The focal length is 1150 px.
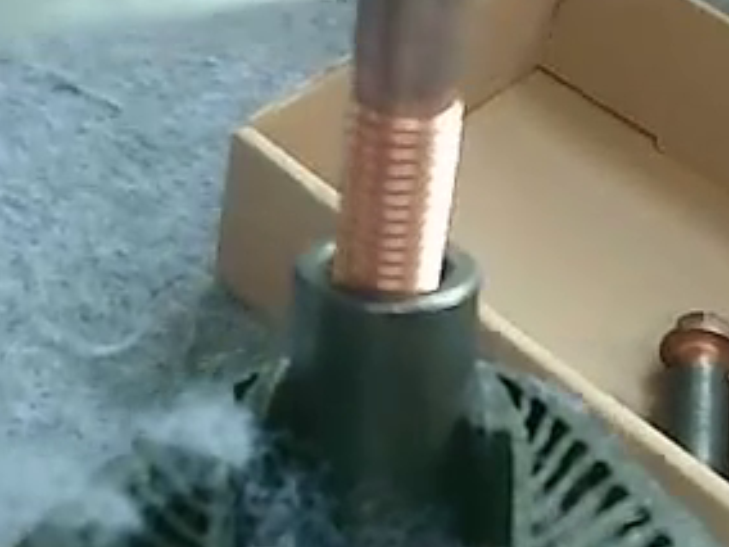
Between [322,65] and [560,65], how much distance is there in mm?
79

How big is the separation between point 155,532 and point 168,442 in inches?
0.42

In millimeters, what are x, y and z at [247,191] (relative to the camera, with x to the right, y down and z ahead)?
(-27, -19, 268)

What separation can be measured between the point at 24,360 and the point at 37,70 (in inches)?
4.23

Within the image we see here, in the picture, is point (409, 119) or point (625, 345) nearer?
point (409, 119)

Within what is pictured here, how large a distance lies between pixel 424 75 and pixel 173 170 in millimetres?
235

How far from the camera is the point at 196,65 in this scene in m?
0.359

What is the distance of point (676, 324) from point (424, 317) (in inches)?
8.08

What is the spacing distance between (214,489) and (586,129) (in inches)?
11.07

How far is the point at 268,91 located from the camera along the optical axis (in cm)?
35.8

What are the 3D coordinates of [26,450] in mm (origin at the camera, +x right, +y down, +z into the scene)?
(-71, 37, 257)

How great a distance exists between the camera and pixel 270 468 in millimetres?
112

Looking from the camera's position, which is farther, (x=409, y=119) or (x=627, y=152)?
(x=627, y=152)

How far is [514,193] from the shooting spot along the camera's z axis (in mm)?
339

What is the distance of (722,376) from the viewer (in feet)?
0.927

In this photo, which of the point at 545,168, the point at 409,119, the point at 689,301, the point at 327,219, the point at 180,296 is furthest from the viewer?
the point at 545,168

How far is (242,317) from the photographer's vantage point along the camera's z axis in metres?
0.293

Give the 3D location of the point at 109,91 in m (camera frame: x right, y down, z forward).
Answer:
(-0.075, -0.054, 0.344)

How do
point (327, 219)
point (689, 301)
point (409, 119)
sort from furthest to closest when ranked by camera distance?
point (689, 301)
point (327, 219)
point (409, 119)

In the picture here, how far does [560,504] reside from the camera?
0.103 meters

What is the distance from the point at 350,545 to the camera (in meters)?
0.113

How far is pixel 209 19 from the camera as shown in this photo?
0.377 meters
